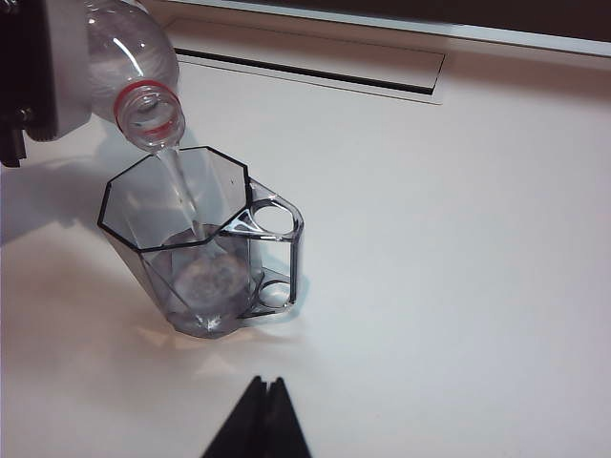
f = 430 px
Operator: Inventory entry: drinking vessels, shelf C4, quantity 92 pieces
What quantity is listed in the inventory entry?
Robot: 92 pieces
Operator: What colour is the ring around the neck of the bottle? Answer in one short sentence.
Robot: The ring around the bottle's neck is red.
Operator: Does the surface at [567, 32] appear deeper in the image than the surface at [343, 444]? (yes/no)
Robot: yes
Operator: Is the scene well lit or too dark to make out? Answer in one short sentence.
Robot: The scene is well lit and easy to make out.
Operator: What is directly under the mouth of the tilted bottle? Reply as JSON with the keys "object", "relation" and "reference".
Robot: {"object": "clear mug", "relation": "under", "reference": "bottle mouth"}
